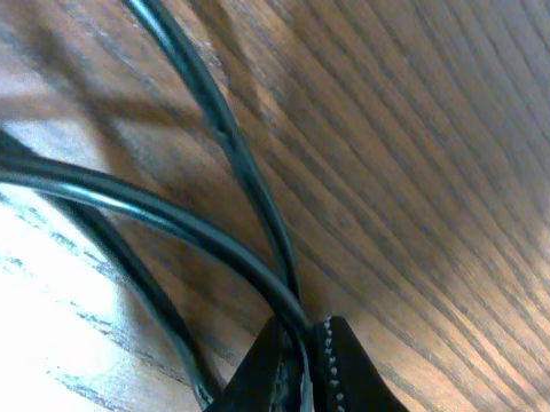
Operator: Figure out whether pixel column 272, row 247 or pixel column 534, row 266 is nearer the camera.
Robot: pixel column 272, row 247
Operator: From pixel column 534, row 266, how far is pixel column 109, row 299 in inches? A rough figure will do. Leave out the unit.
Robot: 5
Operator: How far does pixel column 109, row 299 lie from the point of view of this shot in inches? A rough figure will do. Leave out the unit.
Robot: 3
